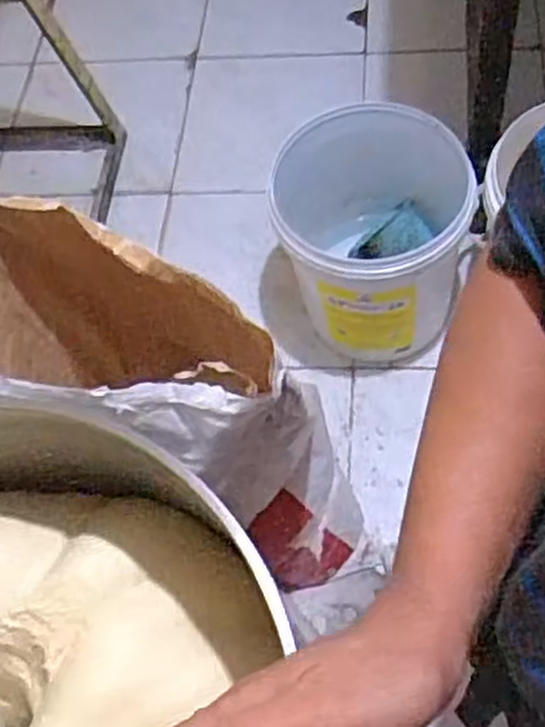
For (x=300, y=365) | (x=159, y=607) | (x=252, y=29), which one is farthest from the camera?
(x=252, y=29)

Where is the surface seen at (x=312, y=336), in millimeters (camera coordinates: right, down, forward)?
(80, -55, 1514)

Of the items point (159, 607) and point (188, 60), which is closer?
point (159, 607)

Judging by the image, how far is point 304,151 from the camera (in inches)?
49.89

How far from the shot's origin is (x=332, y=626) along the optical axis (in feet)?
4.056

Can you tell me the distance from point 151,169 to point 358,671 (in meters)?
1.638

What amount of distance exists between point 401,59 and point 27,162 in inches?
36.36

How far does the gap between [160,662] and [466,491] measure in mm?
371

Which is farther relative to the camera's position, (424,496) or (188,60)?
(188,60)

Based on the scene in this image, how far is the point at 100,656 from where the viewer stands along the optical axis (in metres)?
0.614

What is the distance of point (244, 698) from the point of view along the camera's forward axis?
29.0 centimetres

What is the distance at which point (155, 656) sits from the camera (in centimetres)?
61.8

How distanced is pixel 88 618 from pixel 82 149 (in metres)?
1.420

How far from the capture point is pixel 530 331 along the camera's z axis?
0.341m

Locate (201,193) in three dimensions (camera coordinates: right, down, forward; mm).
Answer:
(-152, -371, 1694)

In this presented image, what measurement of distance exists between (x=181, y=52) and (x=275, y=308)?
0.816m

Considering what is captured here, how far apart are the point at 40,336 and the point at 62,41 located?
33.66 inches

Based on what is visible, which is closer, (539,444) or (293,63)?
(539,444)

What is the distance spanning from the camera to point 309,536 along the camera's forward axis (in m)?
1.185

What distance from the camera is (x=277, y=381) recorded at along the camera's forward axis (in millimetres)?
654

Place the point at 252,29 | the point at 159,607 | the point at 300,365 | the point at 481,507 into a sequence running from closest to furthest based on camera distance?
the point at 481,507
the point at 159,607
the point at 300,365
the point at 252,29

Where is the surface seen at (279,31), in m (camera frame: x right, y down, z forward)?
(0.018, -0.833, 1.902)

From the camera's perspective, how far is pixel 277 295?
154.5cm
